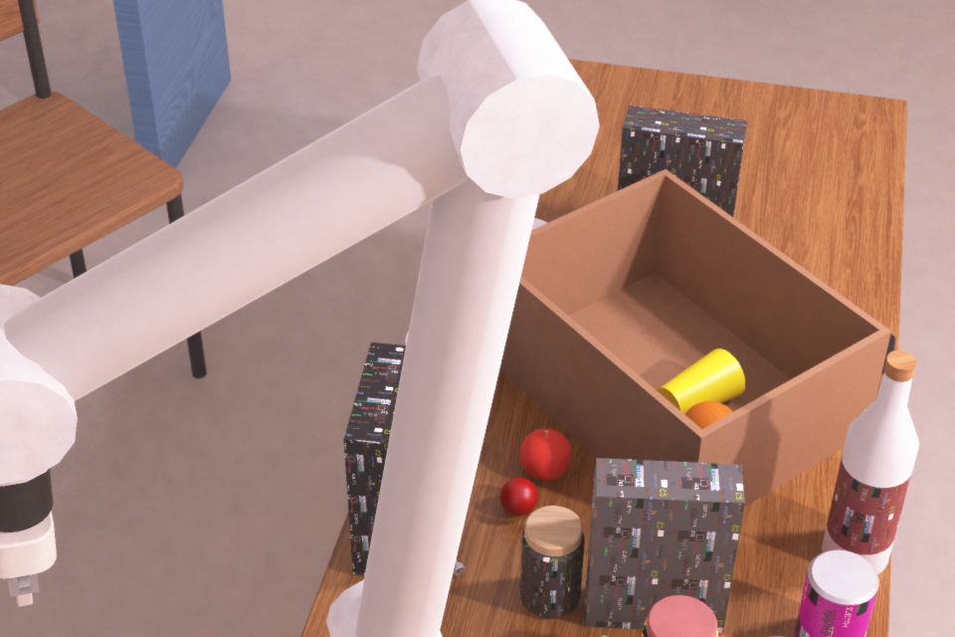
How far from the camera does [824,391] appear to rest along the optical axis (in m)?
1.868

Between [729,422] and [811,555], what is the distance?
0.206 m

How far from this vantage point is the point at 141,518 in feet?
9.210

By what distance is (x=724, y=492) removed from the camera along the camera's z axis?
1.636 m

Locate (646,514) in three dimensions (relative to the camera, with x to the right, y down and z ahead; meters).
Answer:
(0.173, 0.200, 1.644)

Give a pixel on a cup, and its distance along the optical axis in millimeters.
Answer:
(705, 381), 1981 millimeters

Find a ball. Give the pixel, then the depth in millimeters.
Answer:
(518, 497), 1863 millimeters

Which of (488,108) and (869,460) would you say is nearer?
(488,108)

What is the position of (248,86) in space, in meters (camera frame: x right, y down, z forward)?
(-0.549, -0.556, 3.847)

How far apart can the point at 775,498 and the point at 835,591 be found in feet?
0.845

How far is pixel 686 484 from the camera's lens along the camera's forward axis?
1.644 m

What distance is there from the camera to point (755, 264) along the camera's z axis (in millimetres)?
2035

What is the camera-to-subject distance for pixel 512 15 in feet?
3.872

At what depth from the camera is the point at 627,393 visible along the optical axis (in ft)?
6.053

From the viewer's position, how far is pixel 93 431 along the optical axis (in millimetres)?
2967

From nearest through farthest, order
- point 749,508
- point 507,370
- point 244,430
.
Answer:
1. point 749,508
2. point 507,370
3. point 244,430

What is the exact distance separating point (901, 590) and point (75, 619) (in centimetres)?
137.4

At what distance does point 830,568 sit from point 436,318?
63.5 centimetres

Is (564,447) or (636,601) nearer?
(636,601)
